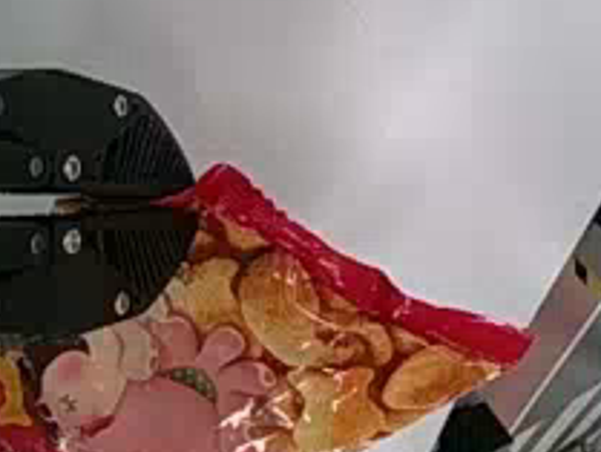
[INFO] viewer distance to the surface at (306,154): 31.3 cm
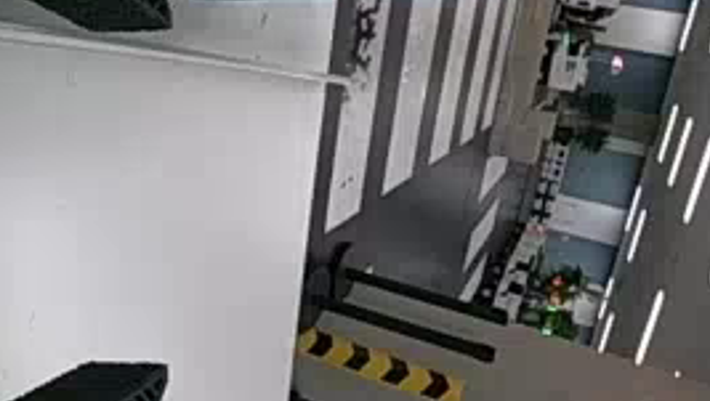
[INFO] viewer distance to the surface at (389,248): 383.5 cm
